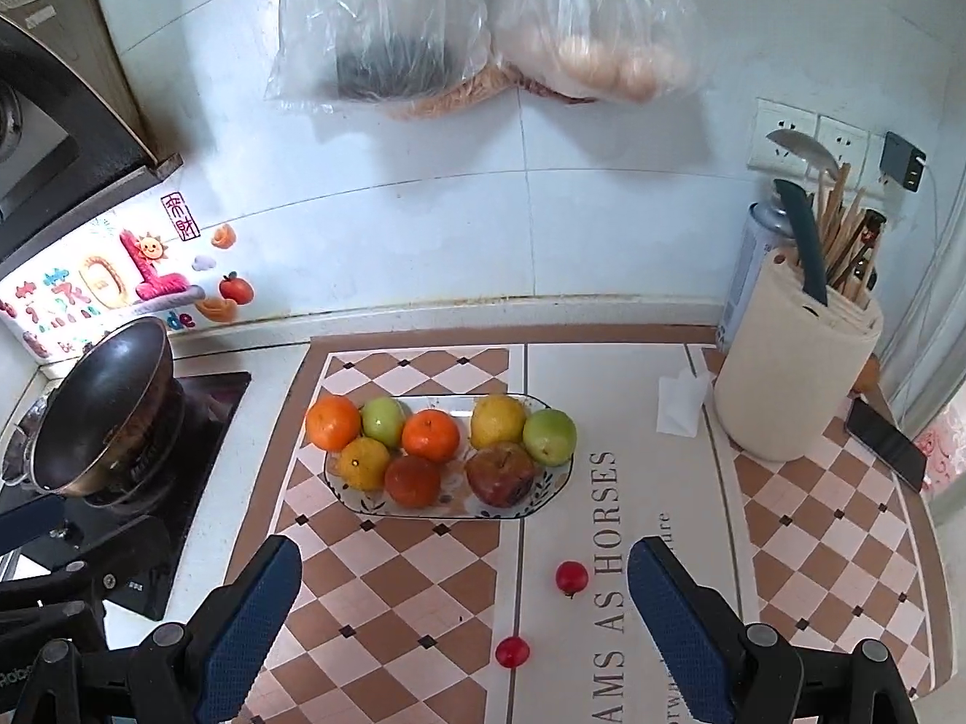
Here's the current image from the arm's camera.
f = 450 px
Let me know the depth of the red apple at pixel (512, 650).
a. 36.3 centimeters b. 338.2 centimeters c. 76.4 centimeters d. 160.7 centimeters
a
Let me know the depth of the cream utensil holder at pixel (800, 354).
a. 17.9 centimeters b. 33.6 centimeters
b
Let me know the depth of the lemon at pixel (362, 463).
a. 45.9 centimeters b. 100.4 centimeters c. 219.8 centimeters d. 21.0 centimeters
a
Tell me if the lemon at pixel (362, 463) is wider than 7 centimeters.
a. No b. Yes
a
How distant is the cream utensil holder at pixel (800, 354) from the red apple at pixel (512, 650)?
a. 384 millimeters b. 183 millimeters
a
